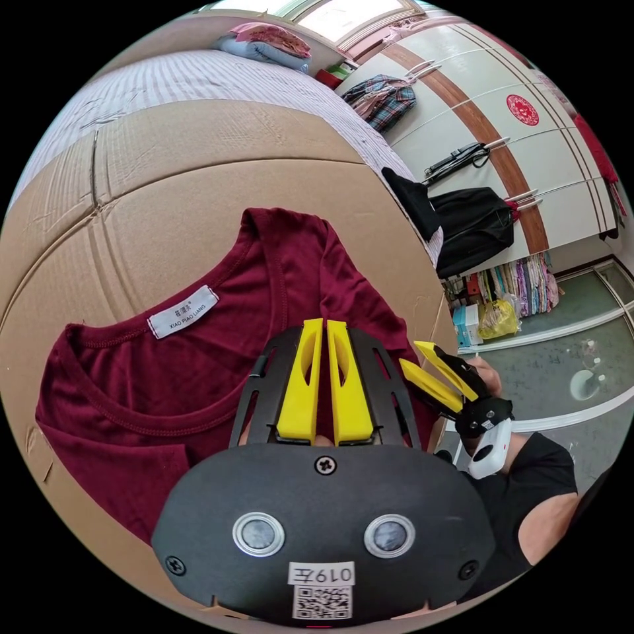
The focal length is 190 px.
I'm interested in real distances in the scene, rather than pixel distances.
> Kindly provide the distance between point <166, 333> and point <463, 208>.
about 242.6 centimeters
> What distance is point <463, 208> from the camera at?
about 140.1 centimeters
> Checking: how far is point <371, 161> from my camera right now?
about 68.7 centimeters
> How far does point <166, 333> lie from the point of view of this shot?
about 15.9 centimeters
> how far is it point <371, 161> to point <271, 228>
about 83.8 centimeters
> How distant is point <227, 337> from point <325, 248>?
about 21.9 centimeters
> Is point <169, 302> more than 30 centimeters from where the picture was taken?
no
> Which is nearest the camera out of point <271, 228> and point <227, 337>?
point <227, 337>
